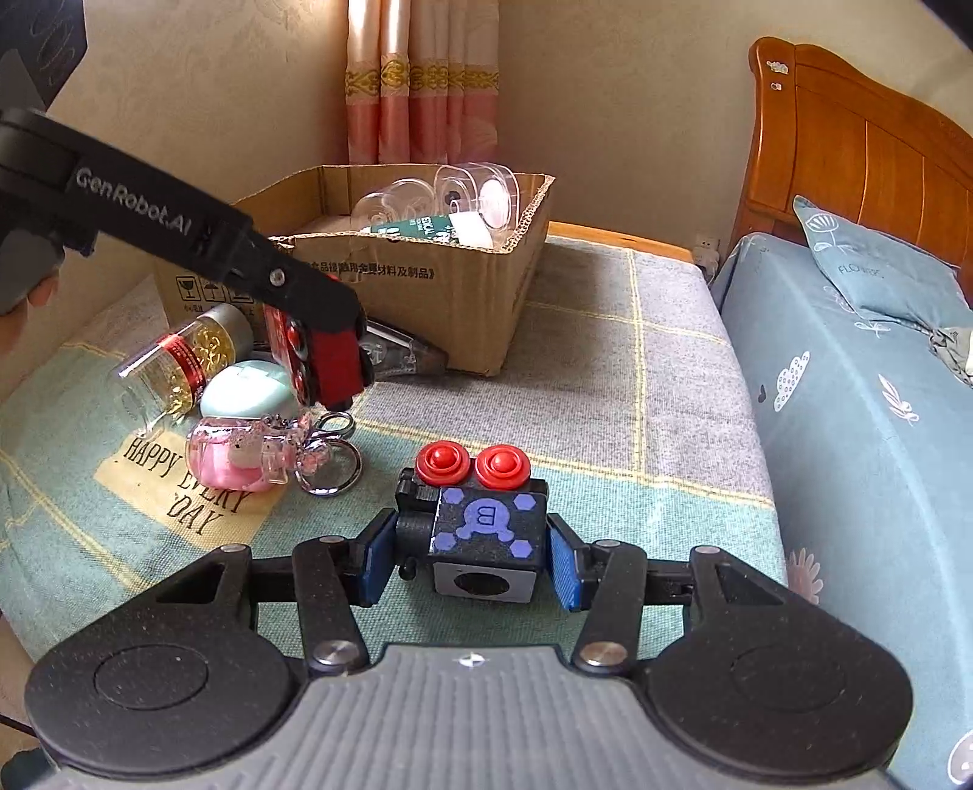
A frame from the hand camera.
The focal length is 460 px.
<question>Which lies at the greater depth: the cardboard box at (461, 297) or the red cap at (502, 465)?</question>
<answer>That's the cardboard box.</answer>
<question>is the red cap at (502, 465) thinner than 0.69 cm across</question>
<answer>Nope</answer>
